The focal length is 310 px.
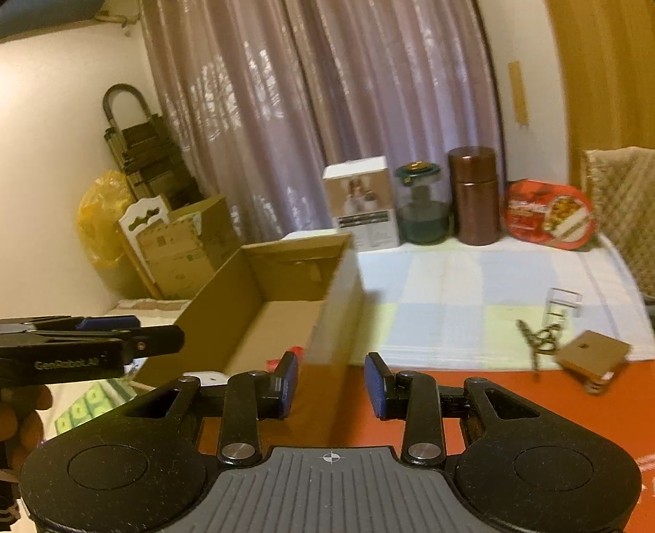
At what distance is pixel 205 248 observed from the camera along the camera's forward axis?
1218 mm

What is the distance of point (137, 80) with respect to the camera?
1561mm

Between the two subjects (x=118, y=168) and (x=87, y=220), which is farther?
(x=118, y=168)

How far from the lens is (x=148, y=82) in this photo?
1.64 meters

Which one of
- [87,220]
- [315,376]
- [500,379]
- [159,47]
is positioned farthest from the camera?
[159,47]

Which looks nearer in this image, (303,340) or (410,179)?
(303,340)

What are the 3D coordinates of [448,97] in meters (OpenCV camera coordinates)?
(0.539, -0.766, 1.208)

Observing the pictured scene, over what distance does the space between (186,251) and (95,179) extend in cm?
83.4

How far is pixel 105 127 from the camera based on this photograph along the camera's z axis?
1.40 metres

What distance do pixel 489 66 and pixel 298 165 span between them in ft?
3.64

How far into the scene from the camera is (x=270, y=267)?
1.900ft

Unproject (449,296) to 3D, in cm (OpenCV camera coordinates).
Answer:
(20.6, 5.0, 50.8)

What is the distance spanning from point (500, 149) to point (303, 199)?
3.577 feet

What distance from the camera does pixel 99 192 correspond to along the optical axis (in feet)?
4.15

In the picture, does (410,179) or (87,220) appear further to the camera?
(87,220)

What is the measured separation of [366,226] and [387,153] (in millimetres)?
981

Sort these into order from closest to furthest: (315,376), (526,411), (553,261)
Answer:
(526,411) < (315,376) < (553,261)

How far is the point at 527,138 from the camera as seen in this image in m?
0.85

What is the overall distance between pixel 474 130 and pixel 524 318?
1.23 metres

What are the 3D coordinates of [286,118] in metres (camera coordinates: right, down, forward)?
(-0.215, -0.781, 1.540)

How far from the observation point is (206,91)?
155.5 centimetres

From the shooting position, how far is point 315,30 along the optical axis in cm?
121.3

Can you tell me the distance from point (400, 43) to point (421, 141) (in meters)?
0.49
